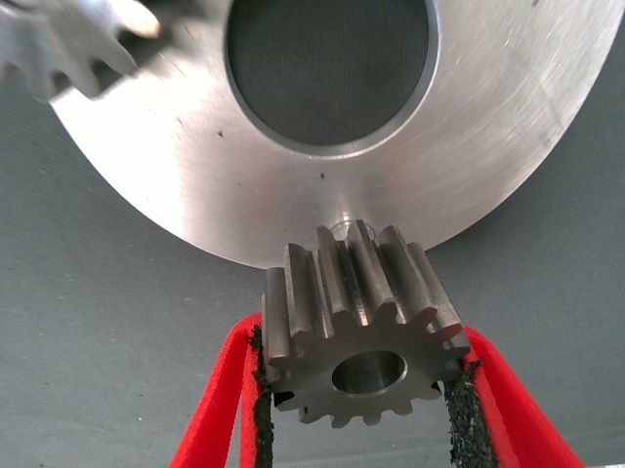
Is it untrue that the silver disc at pixel column 172, row 136 is not left of the gear at pixel column 363, row 333?
=> Yes
Moving the silver disc at pixel column 172, row 136 away from the photo's centre by pulling: which side is the puller on, right or left?
=> Left
After applying np.flipud to the image, which would appear higher, the silver disc at pixel column 172, row 136 or the gear at pixel column 363, row 333?
=> The gear
If a level laser beam moves upward across the image from its bottom, which of the gear at pixel column 363, row 333 or the silver disc at pixel column 172, row 136 does it cross first?
=> The gear
